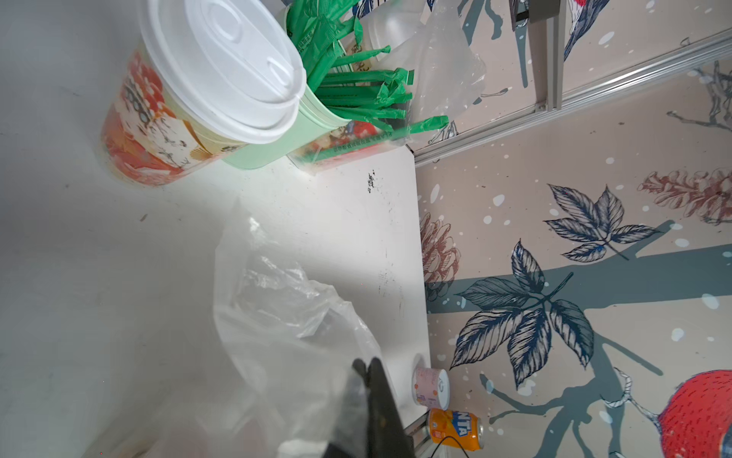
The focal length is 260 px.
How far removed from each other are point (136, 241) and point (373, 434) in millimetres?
265

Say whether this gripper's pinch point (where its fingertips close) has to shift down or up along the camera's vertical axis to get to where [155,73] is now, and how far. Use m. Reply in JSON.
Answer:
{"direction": "up", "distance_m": 0.122}

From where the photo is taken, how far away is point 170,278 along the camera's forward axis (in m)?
0.24

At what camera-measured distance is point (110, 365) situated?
0.20 meters

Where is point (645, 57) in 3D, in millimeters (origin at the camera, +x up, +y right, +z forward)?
(373, 674, 613)

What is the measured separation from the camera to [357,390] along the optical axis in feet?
0.25

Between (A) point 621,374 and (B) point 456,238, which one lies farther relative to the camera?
(B) point 456,238

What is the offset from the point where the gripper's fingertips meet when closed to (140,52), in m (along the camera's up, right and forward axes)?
(0.134, -0.117, 0.039)

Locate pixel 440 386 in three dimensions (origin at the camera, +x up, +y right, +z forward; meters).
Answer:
(-0.337, 0.170, 0.569)

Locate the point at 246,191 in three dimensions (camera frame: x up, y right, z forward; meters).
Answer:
(0.039, -0.150, 0.329)

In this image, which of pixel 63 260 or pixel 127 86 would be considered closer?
pixel 127 86

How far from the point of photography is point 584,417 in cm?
53.1

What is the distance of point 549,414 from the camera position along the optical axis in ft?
1.85

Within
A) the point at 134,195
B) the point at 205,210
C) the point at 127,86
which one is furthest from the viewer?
the point at 205,210

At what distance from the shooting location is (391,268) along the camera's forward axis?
0.61 m

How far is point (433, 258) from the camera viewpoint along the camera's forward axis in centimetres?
82.6

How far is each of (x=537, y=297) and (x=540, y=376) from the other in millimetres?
164

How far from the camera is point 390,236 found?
0.64 metres

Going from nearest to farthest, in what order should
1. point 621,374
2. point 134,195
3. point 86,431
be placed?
point 86,431
point 134,195
point 621,374

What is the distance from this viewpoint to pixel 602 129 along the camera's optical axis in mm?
646

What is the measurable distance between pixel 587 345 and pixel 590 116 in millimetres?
533

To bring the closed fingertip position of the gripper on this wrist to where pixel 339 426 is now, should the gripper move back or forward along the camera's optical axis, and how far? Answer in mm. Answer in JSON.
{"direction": "back", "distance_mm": 30}

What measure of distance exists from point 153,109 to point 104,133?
0.300 feet

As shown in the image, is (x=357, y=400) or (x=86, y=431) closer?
(x=357, y=400)

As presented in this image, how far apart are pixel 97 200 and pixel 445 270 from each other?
76.3 cm

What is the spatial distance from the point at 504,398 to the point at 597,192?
51.1 centimetres

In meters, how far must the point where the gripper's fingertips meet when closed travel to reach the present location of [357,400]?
0.02
